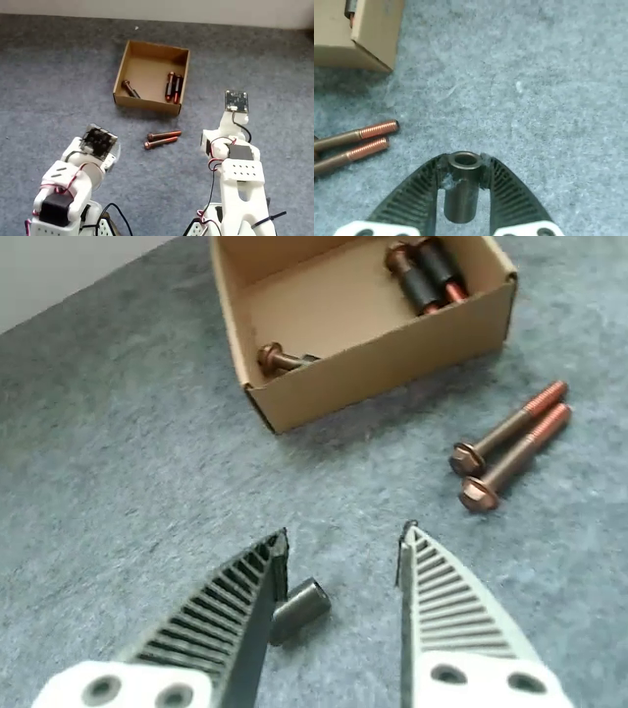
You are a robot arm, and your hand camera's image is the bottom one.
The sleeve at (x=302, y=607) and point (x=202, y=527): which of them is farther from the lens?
Point (x=202, y=527)
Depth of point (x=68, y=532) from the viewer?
29.5 centimeters
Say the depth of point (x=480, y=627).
8.8 centimeters
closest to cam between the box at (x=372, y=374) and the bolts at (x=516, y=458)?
The bolts
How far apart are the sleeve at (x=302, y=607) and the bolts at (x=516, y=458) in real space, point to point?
12.9 centimeters
